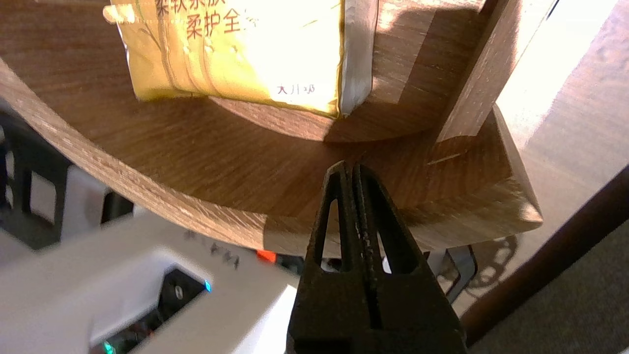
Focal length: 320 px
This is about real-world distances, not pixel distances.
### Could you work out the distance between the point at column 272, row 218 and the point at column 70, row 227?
34 centimeters.

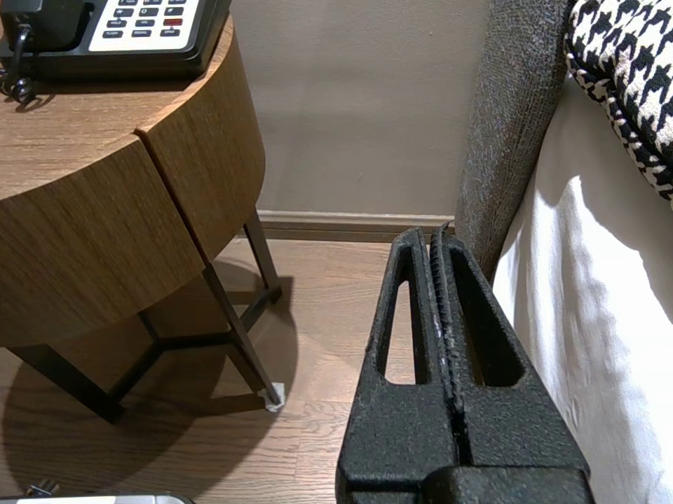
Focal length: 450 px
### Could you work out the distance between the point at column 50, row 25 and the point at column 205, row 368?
64 centimeters.

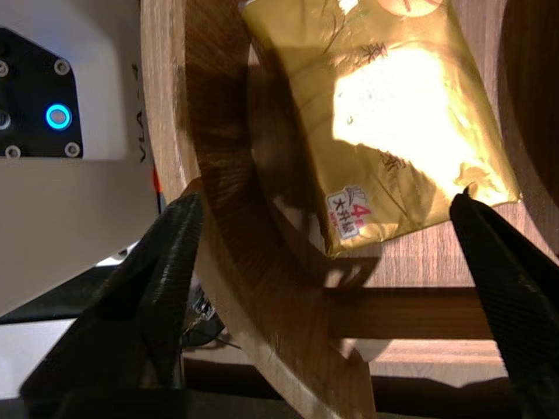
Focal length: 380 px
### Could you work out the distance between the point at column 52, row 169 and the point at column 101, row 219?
4 centimeters.

